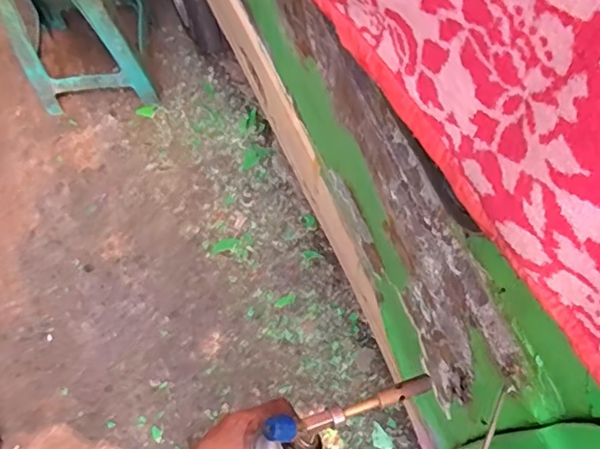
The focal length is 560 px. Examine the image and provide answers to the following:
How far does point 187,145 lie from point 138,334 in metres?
0.56

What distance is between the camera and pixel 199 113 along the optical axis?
1.73 metres

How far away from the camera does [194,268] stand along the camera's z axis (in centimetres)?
151.8

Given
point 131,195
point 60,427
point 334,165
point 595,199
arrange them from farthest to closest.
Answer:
point 131,195, point 60,427, point 334,165, point 595,199

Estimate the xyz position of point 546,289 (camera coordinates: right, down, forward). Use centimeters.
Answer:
(17.8, 4.7, 38.6)

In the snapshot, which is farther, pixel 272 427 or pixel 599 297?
pixel 272 427

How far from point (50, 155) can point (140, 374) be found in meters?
0.69

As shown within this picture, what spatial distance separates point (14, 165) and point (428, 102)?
150.3 centimetres

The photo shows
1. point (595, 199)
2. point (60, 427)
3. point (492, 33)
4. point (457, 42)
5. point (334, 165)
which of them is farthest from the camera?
point (60, 427)

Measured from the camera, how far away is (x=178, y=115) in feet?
5.68

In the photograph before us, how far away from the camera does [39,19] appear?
1.81m

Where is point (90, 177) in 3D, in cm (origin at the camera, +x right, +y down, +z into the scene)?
(-57.2, -11.9, 165.7)

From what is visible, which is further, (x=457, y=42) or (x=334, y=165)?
(x=334, y=165)

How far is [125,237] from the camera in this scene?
156.5 centimetres

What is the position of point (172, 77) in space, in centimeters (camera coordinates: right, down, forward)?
(-36.8, -42.4, 178.8)

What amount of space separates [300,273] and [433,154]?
103.1cm

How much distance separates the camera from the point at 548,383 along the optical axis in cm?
44.8

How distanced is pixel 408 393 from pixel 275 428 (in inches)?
4.85

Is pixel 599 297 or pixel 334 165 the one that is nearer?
pixel 599 297

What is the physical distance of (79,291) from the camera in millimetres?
1521

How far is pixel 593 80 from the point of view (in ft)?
0.99

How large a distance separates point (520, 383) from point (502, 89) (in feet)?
0.83

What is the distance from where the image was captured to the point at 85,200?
162.6cm
